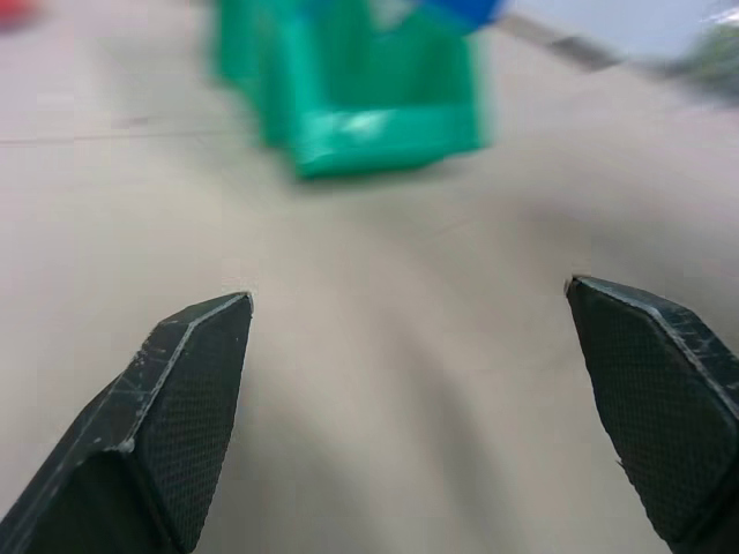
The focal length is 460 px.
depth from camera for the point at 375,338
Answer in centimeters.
About 16 centimeters
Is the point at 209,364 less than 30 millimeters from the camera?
No
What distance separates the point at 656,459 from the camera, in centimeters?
About 7 centimeters
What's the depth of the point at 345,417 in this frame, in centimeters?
About 14 centimeters
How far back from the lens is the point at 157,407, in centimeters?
About 6 centimeters
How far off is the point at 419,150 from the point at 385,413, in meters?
About 0.16 meters
